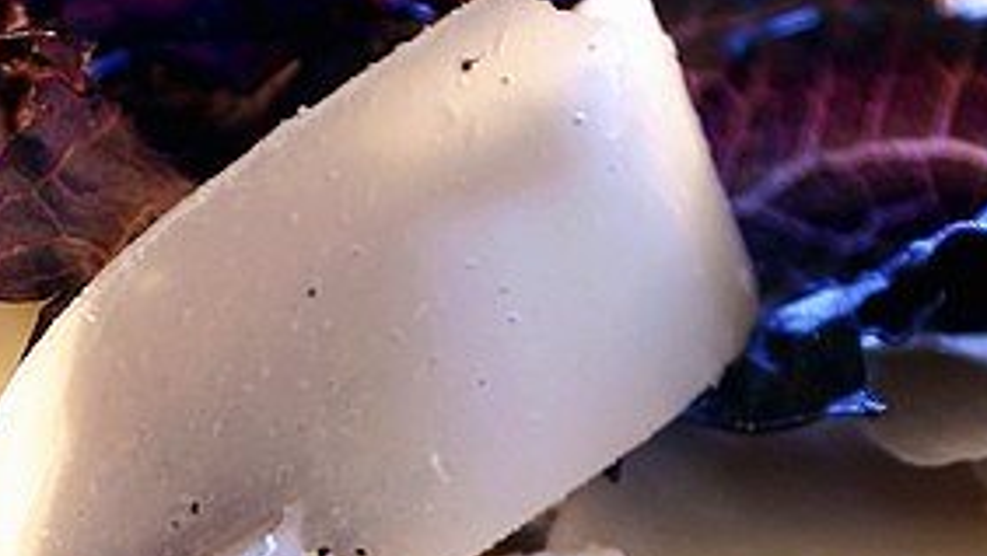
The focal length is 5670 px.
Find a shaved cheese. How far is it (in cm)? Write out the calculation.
Position in the image: (400, 316)
Edge pixels: (22, 554), (694, 124)
Size in pixels = sqrt((694 - 22)^2 + (554 - 124)^2) = 798 px
Actual size ≈ 3.6 cm
Distance = focal length * actual size / size in pixels = 5670 * 3.6 / 798 = 25.6 cm
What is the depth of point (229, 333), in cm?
26.0
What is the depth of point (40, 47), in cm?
27.0
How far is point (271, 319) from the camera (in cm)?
26.0
